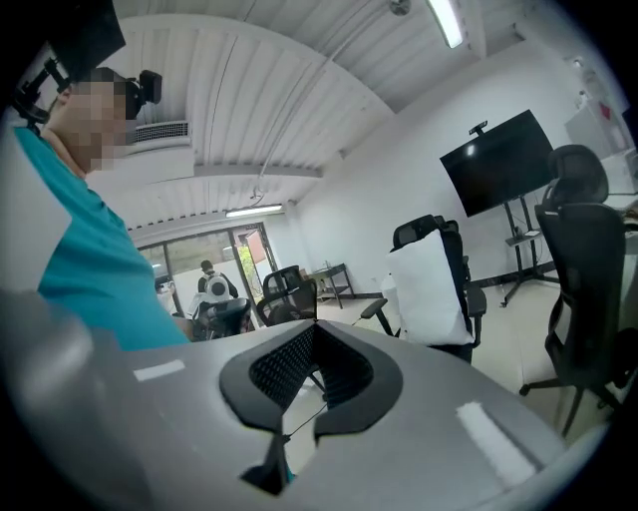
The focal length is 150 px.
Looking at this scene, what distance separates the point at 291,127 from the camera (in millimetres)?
1684

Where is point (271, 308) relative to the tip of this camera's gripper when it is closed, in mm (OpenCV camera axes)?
(-305, 319, 826)

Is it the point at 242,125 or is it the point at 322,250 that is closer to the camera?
the point at 242,125

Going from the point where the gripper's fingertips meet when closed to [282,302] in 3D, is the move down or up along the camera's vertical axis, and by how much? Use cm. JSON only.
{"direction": "down", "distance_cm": 29.2}

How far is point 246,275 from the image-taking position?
11.921 ft

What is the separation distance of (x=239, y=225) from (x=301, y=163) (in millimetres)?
2220

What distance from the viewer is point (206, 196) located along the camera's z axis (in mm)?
2382

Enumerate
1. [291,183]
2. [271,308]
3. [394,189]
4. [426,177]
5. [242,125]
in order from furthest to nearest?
[291,183]
[394,189]
[426,177]
[242,125]
[271,308]

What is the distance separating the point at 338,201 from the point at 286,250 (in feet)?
6.340

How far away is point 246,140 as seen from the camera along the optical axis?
1.618 metres

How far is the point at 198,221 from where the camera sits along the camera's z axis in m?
2.812

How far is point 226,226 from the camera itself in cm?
339.7

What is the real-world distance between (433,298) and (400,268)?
9.95 inches

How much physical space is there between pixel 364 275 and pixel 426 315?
2.185 meters

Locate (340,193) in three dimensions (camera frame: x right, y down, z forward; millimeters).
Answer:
(417, -1159, 2819)

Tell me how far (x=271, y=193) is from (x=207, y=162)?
66.06 inches

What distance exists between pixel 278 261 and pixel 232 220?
1.603 meters

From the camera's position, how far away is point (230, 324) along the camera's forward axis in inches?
11.19

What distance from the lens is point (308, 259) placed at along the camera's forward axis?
4027 millimetres

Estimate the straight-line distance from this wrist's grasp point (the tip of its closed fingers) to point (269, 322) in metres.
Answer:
0.954

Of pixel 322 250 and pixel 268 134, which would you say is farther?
pixel 322 250

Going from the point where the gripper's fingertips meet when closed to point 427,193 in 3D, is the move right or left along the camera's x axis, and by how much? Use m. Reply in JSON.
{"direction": "right", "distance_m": 1.448}

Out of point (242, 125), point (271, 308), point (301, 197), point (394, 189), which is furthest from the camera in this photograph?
point (301, 197)

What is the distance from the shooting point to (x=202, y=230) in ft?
10.037

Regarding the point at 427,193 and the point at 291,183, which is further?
the point at 291,183

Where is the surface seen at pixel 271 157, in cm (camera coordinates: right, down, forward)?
(-76.0, -152.5, 212.5)

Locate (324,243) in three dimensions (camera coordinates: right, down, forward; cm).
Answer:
(12.5, -21.8, 348.3)
